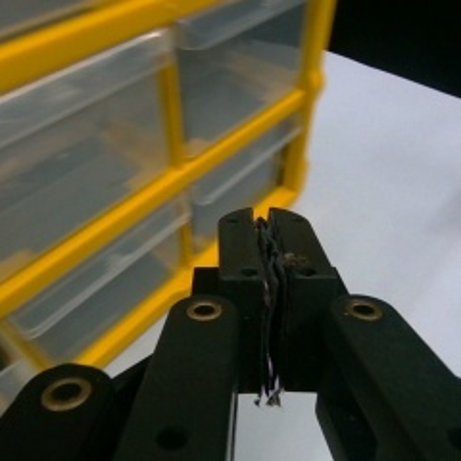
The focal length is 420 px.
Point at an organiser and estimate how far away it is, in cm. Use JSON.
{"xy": [60, 304], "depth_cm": 20.6}
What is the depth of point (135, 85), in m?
0.186
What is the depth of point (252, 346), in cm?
8.2
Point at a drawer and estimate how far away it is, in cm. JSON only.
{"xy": [16, 169], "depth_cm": 16.2}
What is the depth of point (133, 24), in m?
0.162
